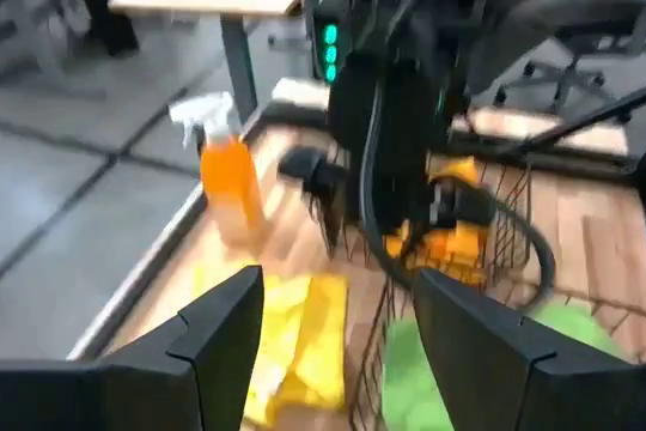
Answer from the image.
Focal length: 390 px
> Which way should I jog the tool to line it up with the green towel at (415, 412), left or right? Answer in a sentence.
It's right for the green towel at (415, 412).
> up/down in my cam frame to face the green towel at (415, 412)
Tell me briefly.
Down, in its own frame.
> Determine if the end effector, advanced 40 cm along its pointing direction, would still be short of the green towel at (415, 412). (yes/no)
No.
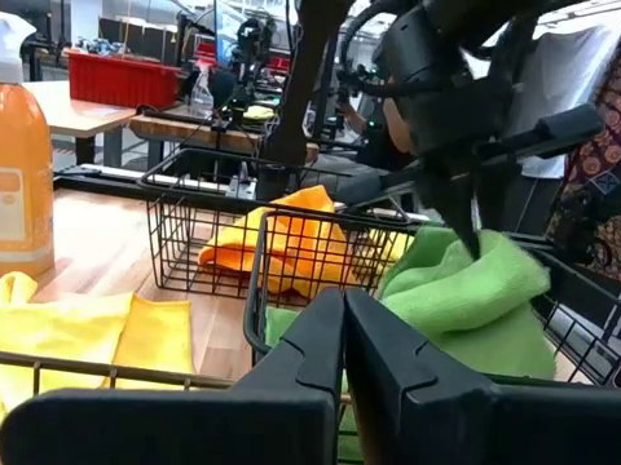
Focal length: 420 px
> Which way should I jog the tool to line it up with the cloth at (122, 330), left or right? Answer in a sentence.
It's left for the cloth at (122, 330).
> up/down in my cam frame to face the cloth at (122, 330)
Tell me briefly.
Down, in its own frame.
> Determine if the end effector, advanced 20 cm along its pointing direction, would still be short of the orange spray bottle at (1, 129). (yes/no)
Yes.
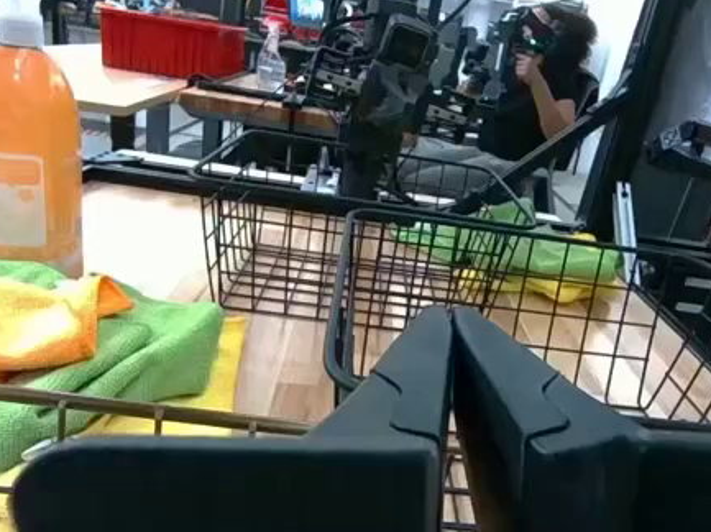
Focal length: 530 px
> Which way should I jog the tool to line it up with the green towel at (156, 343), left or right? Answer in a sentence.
It's left for the green towel at (156, 343).
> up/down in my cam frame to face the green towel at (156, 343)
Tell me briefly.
Down, in its own frame.
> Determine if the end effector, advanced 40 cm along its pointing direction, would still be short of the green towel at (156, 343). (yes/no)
No.
